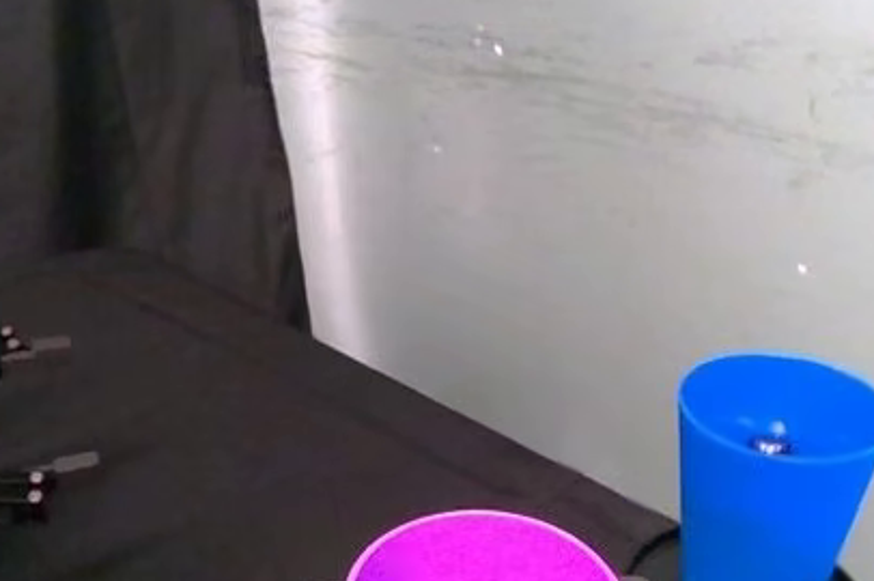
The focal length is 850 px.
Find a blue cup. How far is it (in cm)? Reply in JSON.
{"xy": [780, 433], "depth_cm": 29.1}
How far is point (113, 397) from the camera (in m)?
0.614
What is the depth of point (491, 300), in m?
0.943
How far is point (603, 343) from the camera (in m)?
0.850
